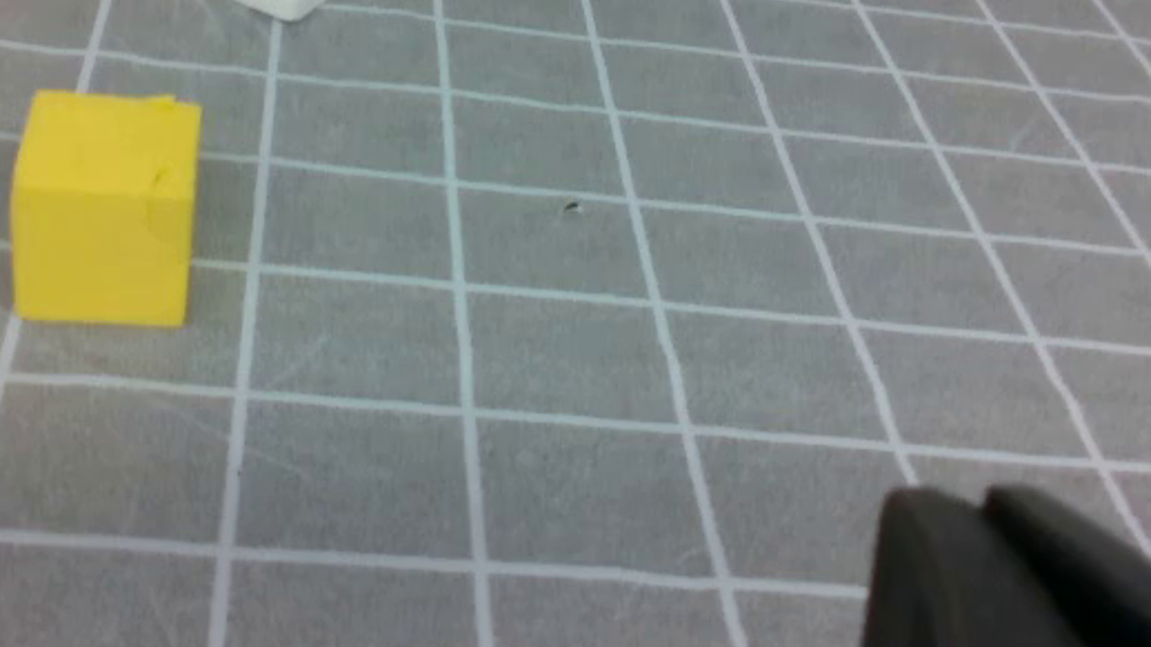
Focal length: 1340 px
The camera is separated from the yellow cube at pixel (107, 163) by 27.6 centimeters.
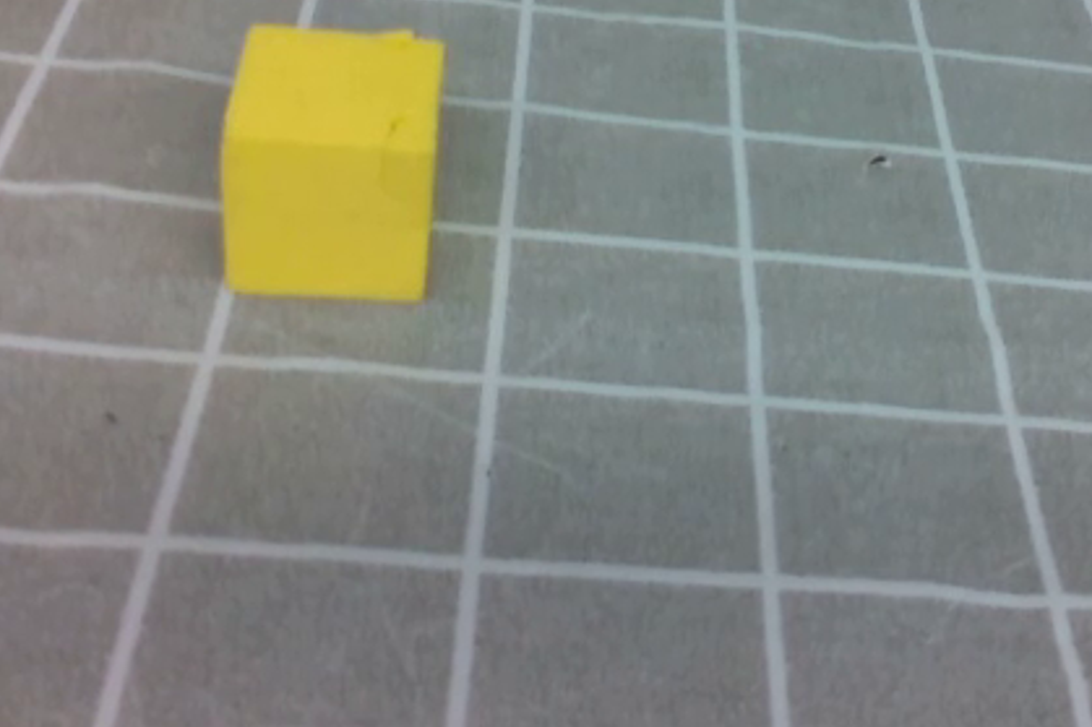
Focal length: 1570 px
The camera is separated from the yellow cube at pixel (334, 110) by 27.6 centimeters.
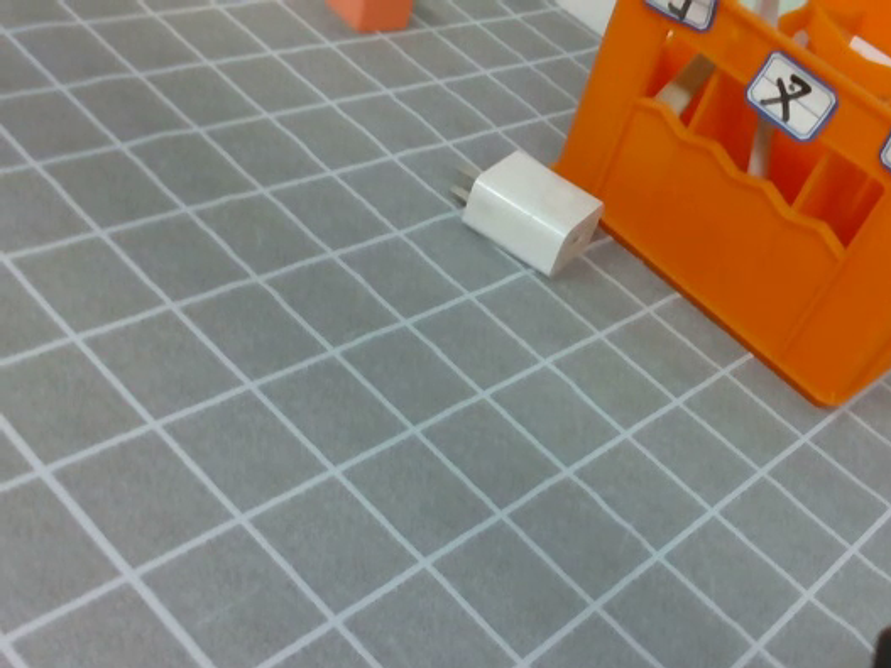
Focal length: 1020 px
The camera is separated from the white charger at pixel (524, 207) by 47.2 centimeters.
